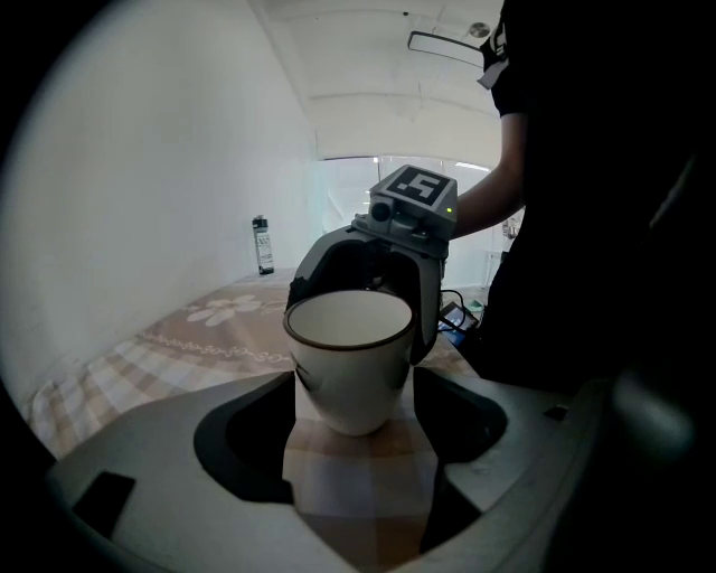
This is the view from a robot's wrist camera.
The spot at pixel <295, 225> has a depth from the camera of 123.8 centimeters.
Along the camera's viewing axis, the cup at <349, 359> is 6.6 centimeters out.
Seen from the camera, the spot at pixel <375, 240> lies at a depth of 15.8 centimeters.
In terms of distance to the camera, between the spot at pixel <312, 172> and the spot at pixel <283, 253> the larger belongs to the spot at pixel <312, 172>.
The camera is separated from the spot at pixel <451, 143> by 203.0 centimeters.
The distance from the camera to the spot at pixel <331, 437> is 10.1 centimeters.
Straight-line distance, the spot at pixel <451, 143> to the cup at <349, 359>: 338.8 centimeters.
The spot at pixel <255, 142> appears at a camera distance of 62.9 centimeters.
